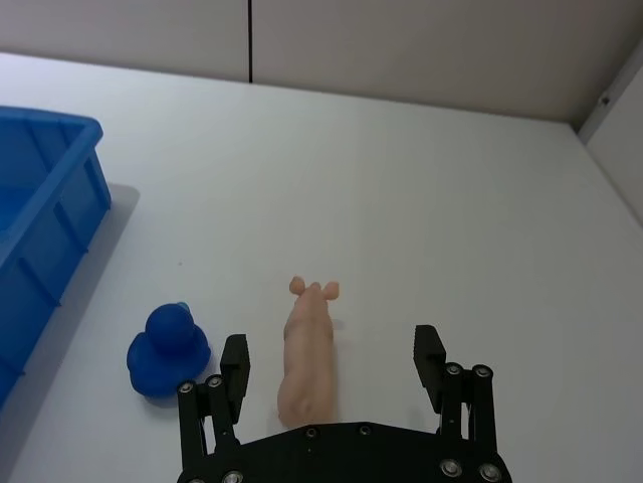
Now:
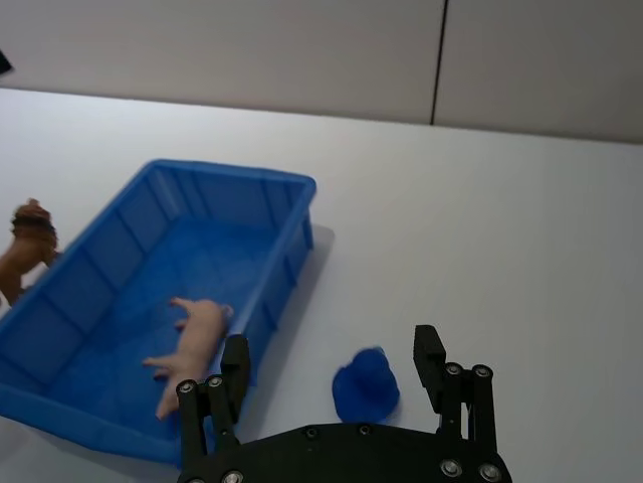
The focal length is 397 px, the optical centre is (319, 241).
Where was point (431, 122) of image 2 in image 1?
[250, 79]
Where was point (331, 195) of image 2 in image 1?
[134, 151]
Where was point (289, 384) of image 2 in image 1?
[76, 367]
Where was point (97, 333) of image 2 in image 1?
out of view
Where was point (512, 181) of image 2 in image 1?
[328, 136]
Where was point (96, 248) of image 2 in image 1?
out of view
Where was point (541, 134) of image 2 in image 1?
[352, 95]
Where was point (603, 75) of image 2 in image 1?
[397, 39]
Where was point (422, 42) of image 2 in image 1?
out of view
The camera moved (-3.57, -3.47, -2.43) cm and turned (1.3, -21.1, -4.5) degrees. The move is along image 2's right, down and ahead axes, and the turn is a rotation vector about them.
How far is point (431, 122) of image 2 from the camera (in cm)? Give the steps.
In image 1: (250, 79)
Lens distortion: small
Corrected for the turn = (250, 79) rotated by (-1.3, 21.1, 4.5) degrees = (410, 89)
Shift in y = 89 - 122 = -33 px
Pixels from centre = 89 - 241 = -152 px
Depth = (focal length · move down - pixels from centre · move ahead) / shift = (397 · (-3.47) - (-152) · (-2.43)) / (-33) = (-1377.59 - 369.36) / (-33) = -1746.95 / (-33) = 52.9 cm
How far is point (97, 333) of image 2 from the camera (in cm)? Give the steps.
In image 1: out of view, so can't triangulate
Depth ≈ 34.2 cm
